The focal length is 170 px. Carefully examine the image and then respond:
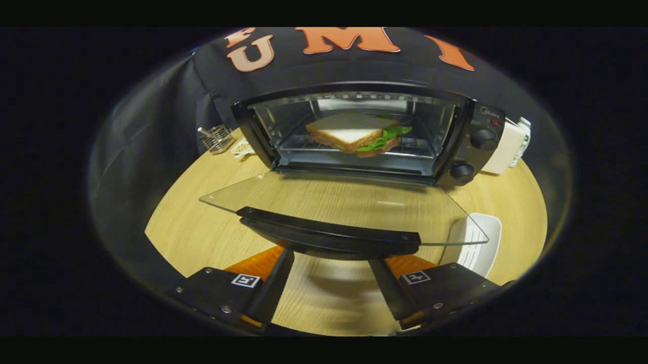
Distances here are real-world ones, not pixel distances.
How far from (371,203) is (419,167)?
4.22 inches

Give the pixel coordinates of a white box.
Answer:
(508, 146)

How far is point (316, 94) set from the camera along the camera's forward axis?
18.7 cm

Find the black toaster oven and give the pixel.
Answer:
[473, 136]

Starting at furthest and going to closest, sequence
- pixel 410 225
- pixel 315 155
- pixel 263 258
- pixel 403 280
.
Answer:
pixel 315 155 → pixel 410 225 → pixel 263 258 → pixel 403 280

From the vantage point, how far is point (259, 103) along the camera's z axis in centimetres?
21.4

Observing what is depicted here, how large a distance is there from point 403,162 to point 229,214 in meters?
0.36

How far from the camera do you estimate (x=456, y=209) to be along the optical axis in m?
0.21

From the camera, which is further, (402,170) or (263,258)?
(402,170)

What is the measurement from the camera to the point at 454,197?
0.731ft

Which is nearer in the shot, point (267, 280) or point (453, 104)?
point (267, 280)

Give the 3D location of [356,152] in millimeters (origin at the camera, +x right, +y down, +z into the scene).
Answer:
(39, -58, 224)

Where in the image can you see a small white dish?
(243,147)

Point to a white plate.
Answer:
[491, 254]

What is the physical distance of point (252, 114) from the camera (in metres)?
0.23

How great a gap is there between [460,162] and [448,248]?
13.7cm

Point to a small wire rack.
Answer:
[217,137]

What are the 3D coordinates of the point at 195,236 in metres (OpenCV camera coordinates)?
(-0.309, 0.129, 0.279)

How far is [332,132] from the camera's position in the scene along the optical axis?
0.799 feet

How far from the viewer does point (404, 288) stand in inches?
2.62

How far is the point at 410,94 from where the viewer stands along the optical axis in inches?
5.80

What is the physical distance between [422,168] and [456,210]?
99 mm
